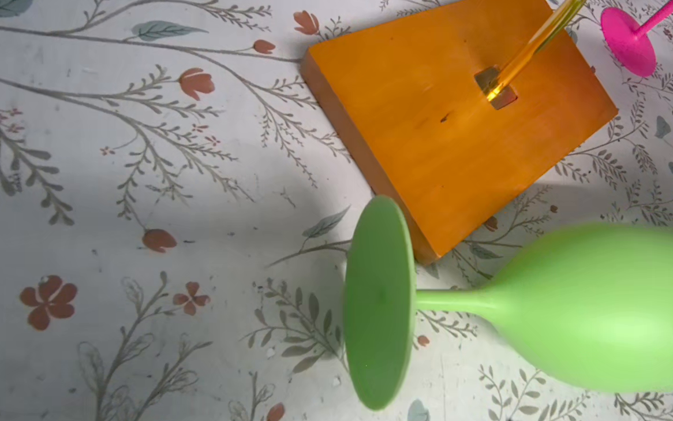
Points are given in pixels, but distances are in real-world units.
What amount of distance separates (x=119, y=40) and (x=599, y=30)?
38.5cm

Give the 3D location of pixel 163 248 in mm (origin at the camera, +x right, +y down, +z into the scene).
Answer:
(-69, 15, 172)

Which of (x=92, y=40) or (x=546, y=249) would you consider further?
(x=92, y=40)

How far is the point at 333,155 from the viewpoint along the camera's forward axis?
0.21 metres

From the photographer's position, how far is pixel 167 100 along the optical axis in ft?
0.64

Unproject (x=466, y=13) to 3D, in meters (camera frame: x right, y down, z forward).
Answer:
(0.087, -0.121, 0.251)

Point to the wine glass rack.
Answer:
(440, 130)

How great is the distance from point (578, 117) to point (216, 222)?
0.798 feet

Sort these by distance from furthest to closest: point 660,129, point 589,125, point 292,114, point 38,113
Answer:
1. point 660,129
2. point 589,125
3. point 292,114
4. point 38,113

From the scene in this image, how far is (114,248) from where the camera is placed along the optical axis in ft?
0.55

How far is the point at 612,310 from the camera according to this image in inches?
5.69

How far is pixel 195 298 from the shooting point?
0.17 m

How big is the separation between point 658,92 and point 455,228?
0.32m

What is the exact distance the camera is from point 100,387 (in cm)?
15.1

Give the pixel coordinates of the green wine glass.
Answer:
[602,308]

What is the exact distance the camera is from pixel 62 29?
0.19m

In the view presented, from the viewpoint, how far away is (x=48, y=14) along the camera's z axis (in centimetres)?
19.2

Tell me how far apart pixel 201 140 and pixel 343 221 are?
0.07 m

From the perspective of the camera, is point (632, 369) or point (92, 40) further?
point (92, 40)
